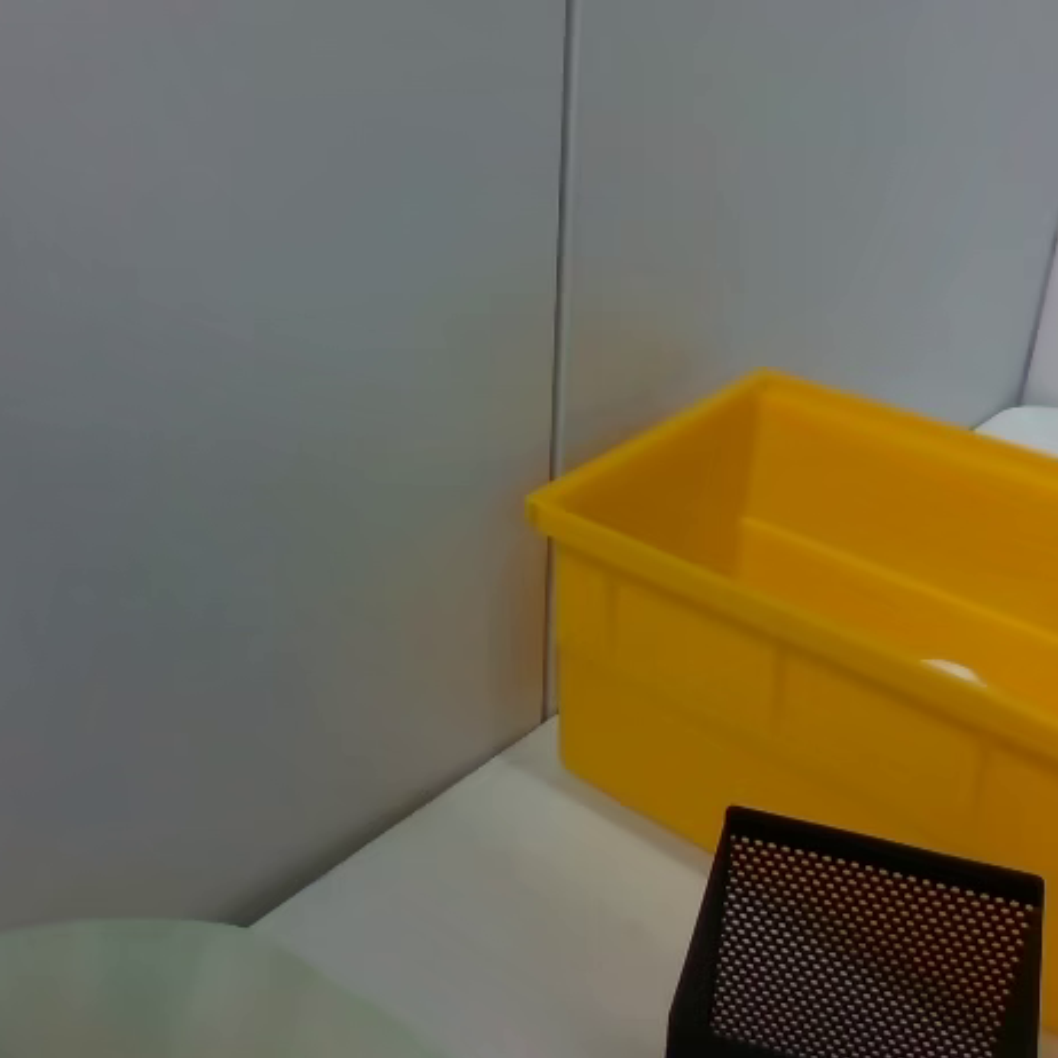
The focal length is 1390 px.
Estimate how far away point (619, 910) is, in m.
0.465
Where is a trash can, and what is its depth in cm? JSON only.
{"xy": [814, 667], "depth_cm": 40.4}
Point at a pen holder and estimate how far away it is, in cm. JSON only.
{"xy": [857, 965], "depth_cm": 35.4}
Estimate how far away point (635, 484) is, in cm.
48.8
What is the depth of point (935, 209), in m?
0.621
